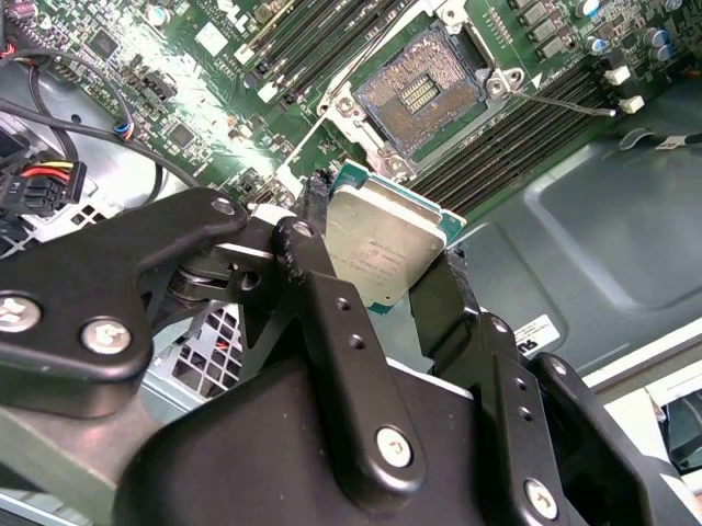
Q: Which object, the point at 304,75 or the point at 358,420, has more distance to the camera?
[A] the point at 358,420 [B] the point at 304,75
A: B
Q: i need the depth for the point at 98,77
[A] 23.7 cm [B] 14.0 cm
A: A
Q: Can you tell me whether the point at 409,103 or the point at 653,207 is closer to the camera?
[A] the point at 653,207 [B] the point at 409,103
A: A
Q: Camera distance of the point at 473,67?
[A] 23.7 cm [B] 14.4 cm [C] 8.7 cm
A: A
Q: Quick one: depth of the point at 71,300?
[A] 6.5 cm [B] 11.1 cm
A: A
